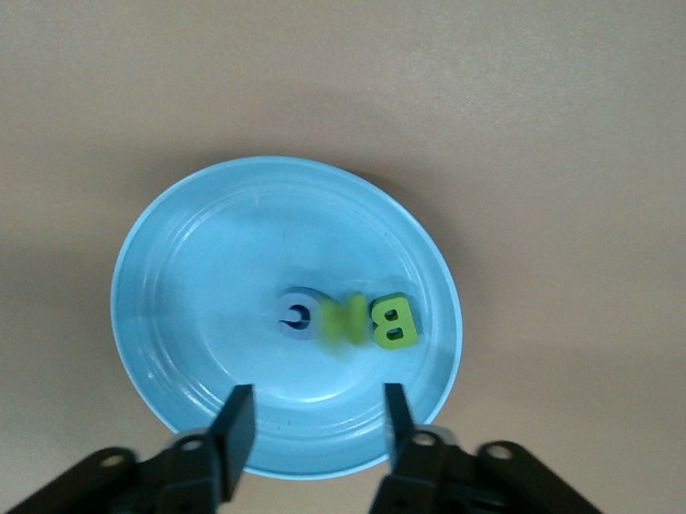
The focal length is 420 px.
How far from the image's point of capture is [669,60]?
0.194m

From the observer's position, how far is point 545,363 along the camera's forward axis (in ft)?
0.801

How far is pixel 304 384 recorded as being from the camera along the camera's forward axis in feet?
0.851

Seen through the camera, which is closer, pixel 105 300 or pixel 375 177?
pixel 375 177

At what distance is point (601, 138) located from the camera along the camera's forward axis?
8.14 inches

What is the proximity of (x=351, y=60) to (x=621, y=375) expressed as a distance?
0.769 ft

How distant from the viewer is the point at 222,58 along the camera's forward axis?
0.214 meters

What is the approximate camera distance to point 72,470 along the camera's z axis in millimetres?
105

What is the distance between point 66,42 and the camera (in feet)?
0.719

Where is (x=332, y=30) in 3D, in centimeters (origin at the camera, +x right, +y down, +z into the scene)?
(-0.6, -11.4, 20.5)

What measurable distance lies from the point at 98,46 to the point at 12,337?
0.199 meters

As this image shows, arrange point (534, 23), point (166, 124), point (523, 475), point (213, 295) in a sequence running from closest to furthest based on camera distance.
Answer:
point (523, 475) → point (534, 23) → point (166, 124) → point (213, 295)

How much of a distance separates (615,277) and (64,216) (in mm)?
321

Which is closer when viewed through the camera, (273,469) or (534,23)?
(534,23)

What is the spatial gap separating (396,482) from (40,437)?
32.2 centimetres

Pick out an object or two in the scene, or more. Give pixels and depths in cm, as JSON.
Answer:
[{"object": "blurred green letter", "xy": [343, 322], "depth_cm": 24.5}]

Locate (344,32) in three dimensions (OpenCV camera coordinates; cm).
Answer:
(0.0, -11.3, 20.5)

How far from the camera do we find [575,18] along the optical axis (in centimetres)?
19.3
